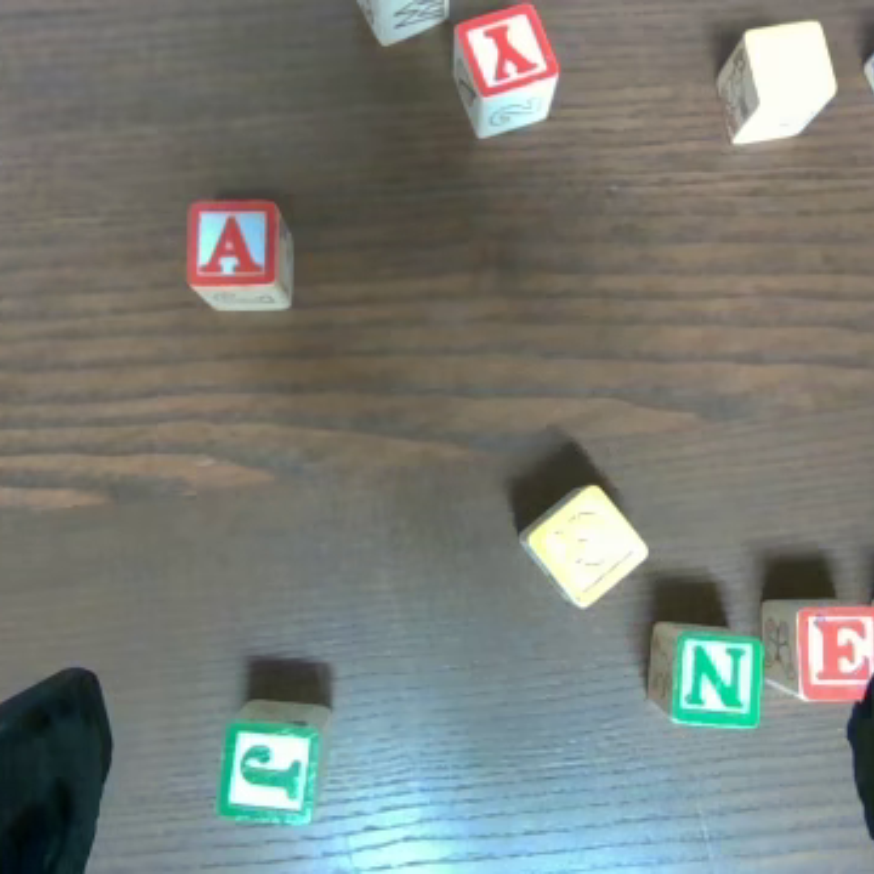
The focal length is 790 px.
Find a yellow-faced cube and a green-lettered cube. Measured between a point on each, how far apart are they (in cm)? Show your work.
Yellow-faced cube: pixel (583, 545), depth ≈ 26.0 cm
Green-lettered cube: pixel (270, 770), depth ≈ 24.8 cm
Difference in the image plane ≈ 12.2 cm
Depth difference = 26.0 - 24.8 = 1.2 cm
Straight-line distance = sqrt(difference in the image plane^2 + depth difference^2) = sqrt(12.2^2 + 1.2^2) = 12.3 cm
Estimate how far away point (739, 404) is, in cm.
29.9
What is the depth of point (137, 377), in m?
0.29
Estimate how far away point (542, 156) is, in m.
0.31
